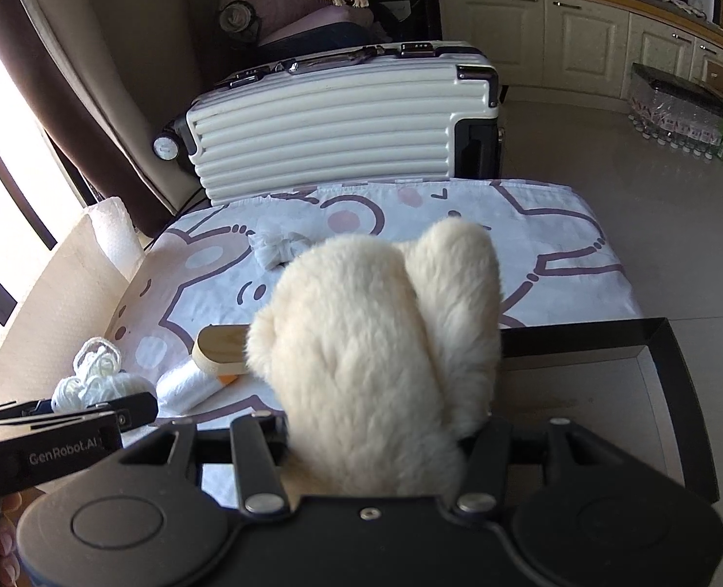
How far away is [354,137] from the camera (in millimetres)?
489

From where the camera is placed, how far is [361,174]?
0.539m

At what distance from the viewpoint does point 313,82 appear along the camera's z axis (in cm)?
42.7

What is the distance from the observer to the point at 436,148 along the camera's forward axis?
490 millimetres

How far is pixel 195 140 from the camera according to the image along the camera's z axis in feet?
1.614

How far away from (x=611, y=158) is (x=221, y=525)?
118.9cm

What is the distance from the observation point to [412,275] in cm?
10.5

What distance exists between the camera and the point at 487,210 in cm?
46.7

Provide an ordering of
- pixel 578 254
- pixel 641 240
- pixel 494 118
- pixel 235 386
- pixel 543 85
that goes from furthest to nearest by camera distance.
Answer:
1. pixel 543 85
2. pixel 641 240
3. pixel 494 118
4. pixel 578 254
5. pixel 235 386

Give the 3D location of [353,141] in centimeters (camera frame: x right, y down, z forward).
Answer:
(-1.3, -22.0, 49.4)

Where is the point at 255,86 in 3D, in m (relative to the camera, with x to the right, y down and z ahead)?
(-0.158, -0.308, 0.460)

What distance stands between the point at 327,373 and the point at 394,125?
461 mm

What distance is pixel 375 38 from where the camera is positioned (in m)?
0.568

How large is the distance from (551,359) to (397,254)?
264mm

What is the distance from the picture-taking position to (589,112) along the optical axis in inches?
41.02

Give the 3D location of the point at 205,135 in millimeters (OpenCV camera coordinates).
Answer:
(-242, -246, 486)

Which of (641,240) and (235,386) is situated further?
(641,240)

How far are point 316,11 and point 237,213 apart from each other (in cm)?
45.6

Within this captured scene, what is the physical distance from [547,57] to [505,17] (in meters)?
0.216

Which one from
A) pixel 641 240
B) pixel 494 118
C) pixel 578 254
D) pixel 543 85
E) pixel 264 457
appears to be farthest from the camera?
pixel 543 85

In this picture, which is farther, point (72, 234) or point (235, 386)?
point (72, 234)

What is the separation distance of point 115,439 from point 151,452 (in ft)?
0.254
